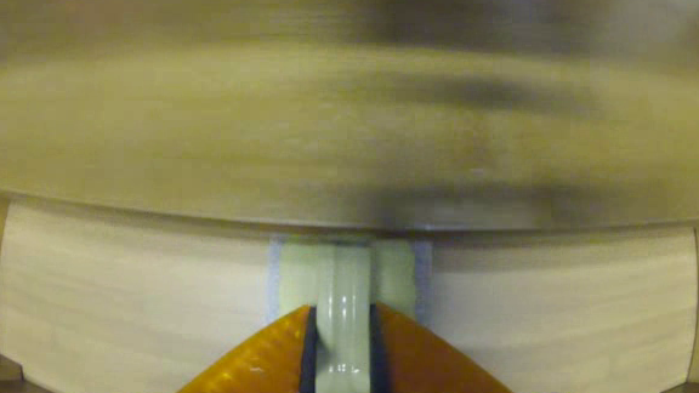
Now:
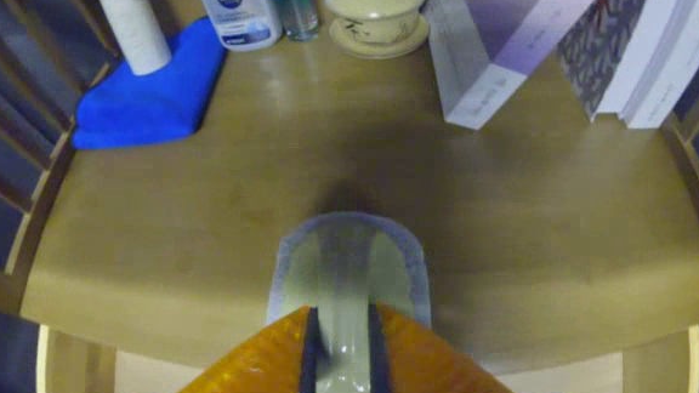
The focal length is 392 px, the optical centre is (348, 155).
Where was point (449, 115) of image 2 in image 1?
out of view
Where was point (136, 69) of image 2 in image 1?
out of view
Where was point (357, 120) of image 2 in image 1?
out of view
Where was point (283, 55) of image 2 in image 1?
out of view
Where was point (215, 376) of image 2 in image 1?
on the gripper
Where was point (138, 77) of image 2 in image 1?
out of view
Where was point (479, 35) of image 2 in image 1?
out of view
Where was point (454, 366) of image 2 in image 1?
on the gripper
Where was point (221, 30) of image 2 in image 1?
out of view
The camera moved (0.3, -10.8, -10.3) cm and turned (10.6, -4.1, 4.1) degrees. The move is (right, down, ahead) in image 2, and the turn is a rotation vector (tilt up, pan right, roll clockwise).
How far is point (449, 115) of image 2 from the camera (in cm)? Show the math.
In image 1: out of view, so can't triangulate
Depth by eye ≈ 26.9 cm
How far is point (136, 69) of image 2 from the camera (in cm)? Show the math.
In image 1: out of view, so can't triangulate
Depth by eye ≈ 34.1 cm
